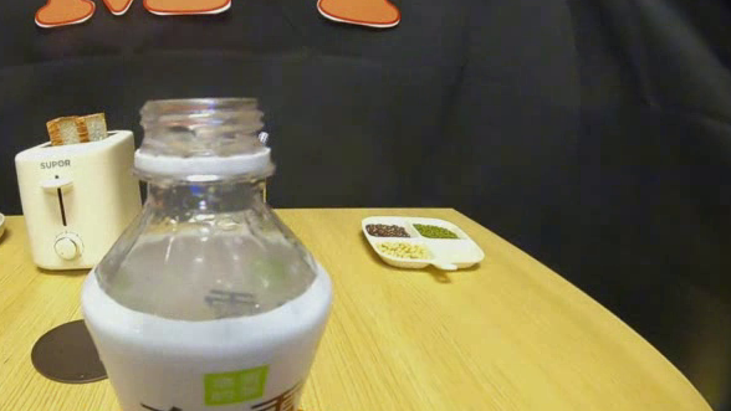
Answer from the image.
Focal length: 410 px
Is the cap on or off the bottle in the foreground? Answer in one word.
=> Off
What is the depth value of the cream toaster at [72, 198]?
=> Somewhere near 0.339m.
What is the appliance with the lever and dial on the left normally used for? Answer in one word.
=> Toasting
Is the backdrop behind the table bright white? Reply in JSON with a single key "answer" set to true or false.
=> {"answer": false}
